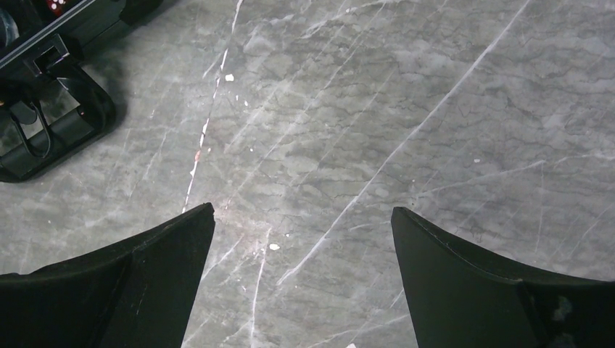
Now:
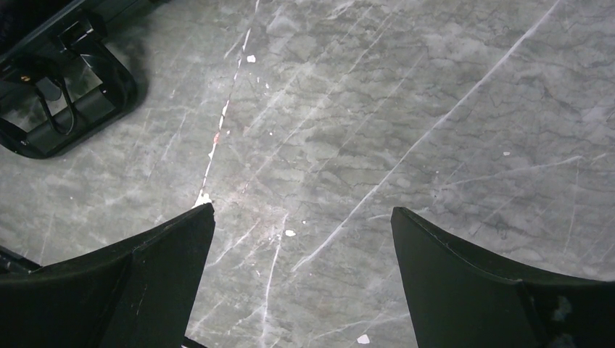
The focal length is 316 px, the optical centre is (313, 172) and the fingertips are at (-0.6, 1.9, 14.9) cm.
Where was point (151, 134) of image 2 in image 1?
[132, 154]
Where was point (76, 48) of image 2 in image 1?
[52, 71]
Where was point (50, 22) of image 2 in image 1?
[25, 47]
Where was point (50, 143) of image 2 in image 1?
[25, 167]
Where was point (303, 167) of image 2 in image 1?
[284, 181]
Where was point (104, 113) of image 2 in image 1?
[82, 135]
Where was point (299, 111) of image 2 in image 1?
[278, 127]
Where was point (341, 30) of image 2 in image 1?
[316, 49]
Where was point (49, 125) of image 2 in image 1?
[24, 149]
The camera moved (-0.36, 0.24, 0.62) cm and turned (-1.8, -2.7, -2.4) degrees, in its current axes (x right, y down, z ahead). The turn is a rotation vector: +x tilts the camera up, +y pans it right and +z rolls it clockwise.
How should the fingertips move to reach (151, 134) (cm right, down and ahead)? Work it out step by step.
Same point in image 1: (132, 154)
Lens distortion: small
With the camera's turn undone = (132, 154) rotated by (1.8, 2.7, 2.4) degrees = (152, 138)
Disparity in y = 138 - 134 = 4 px, too small to triangulate
Depth by eye ~ 27.2 cm
Right of the camera = (x - centre x) * depth / focal length = (151 - 313) * 27.2 / 316 = -13.9 cm
Down from the camera = (y - centre y) * depth / focal length = (134 - 172) * 27.2 / 316 = -3.3 cm
From the fingertips = (right, down, depth) - fingertips = (-13.9, -3.3, 27.2) - (-0.6, 1.9, 14.9) = (-13.3, -5.2, 12.3) cm
If I closed now, would that point be between the fingertips? no
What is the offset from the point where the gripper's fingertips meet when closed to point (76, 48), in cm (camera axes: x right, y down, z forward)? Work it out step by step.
Same point in image 1: (52, 71)
Lens distortion: small
With the camera's turn undone = (52, 71) rotated by (1.8, 2.7, 2.4) degrees = (78, 54)
Disparity in y = 54 - 48 = 6 px, too small to triangulate
Depth by eye ~ 23.0 cm
Right of the camera ~ -17.5 cm
Down from the camera ~ -9.2 cm
From the fingertips = (right, down, depth) - fingertips = (-17.5, -9.2, 23.0) - (-0.6, 1.9, 14.9) = (-16.9, -11.1, 8.1) cm
If I closed now, would that point be between the fingertips? no
